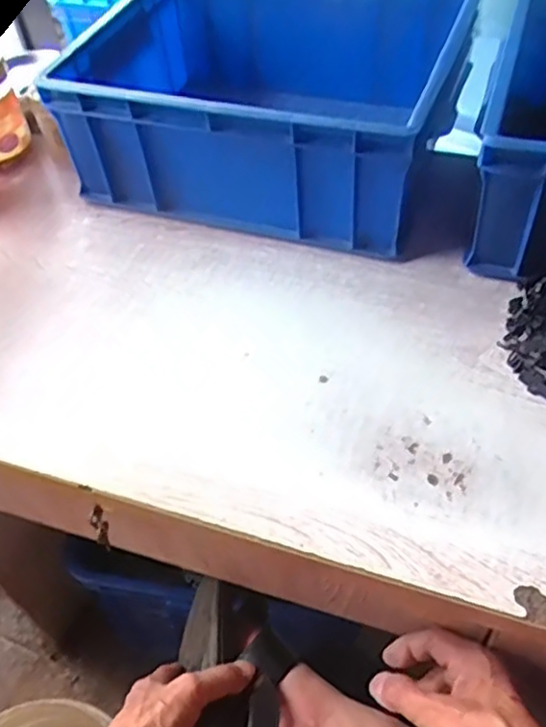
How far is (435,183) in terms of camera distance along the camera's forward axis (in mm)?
716

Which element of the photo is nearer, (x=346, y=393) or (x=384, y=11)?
(x=346, y=393)

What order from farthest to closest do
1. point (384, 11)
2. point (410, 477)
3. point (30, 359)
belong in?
point (384, 11)
point (30, 359)
point (410, 477)

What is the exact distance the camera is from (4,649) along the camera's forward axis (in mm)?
1156

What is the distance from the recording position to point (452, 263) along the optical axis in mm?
573

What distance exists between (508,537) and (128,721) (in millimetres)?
283

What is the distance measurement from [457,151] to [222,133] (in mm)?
279

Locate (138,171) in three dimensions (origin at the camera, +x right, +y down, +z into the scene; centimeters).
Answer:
(-12.4, -17.7, 61.7)

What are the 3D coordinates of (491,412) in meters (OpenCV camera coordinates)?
(0.154, 0.035, 0.471)

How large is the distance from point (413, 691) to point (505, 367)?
0.779 ft

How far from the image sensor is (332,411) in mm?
486

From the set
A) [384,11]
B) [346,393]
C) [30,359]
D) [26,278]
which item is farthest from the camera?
[384,11]

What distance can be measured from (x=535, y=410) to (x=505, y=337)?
0.069 metres

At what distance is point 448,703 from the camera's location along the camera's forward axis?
41.2 cm

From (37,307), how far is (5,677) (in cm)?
84.5

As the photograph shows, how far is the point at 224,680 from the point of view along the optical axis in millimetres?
490

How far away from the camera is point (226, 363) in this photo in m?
0.529

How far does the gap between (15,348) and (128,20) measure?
13.81 inches

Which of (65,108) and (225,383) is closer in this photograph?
(225,383)

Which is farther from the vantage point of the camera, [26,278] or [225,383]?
[26,278]

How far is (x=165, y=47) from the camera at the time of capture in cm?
75.9

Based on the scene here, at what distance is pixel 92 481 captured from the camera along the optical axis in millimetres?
458

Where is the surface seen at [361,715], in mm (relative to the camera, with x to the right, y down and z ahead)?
(67, 264, 489)
